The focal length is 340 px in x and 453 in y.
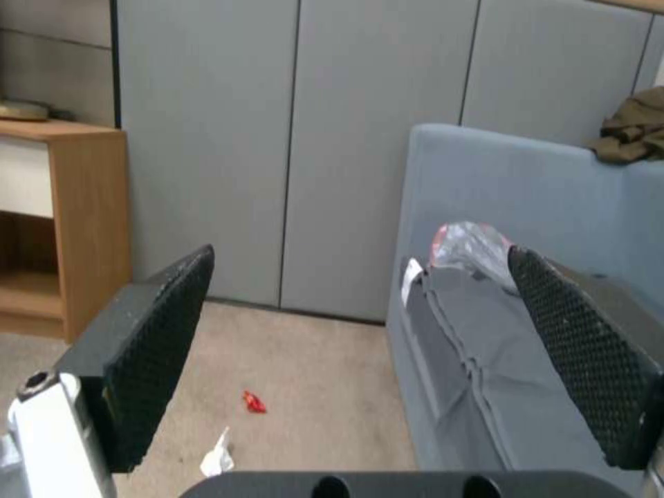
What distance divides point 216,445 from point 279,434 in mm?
142

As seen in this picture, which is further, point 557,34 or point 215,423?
point 557,34

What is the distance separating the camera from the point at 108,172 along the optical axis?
42.58 inches

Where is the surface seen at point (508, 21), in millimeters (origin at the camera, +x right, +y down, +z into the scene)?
(566, -548, 1084)

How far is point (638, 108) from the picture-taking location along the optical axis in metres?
1.046

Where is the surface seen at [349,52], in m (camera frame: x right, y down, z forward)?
(0.052, -0.479, 1.105)

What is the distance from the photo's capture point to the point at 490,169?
3.406 ft

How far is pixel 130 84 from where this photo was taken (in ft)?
3.710

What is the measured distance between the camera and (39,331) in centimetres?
103.2

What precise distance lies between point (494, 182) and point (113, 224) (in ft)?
4.093

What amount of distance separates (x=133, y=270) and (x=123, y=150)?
0.353 m

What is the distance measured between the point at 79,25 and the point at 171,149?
1.278ft

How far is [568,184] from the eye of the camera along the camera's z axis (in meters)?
1.034

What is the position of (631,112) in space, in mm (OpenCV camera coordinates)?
(935, -316, 1052)

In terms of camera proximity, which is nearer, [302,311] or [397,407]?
[397,407]

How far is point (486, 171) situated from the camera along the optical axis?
1.039 metres

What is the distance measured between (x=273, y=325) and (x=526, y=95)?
1.054m

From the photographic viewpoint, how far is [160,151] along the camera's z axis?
1188mm

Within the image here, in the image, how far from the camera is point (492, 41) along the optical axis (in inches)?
43.27

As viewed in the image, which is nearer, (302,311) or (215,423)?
(215,423)

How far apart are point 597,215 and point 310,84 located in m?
0.963
